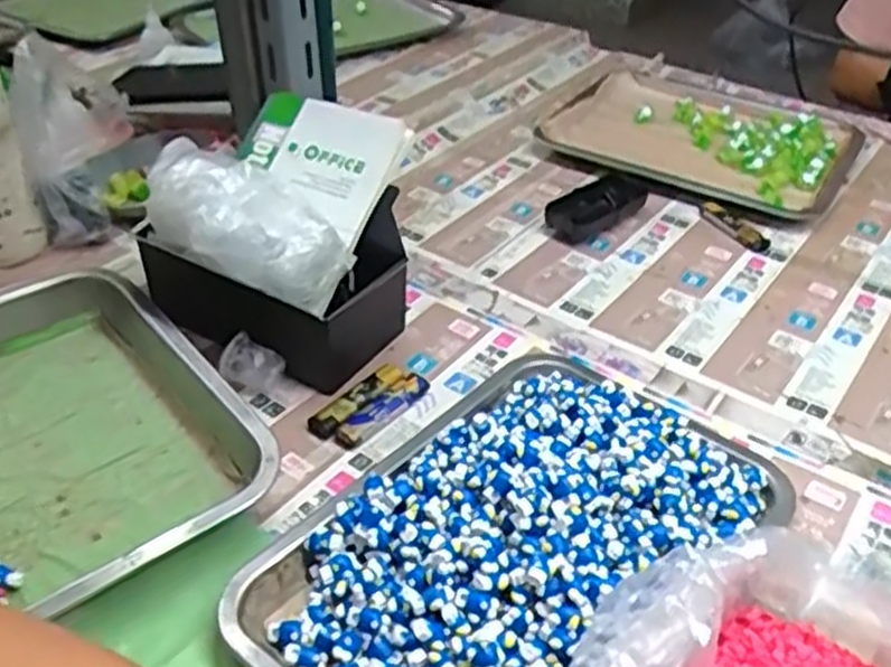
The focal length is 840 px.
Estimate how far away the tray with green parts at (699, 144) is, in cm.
95.5
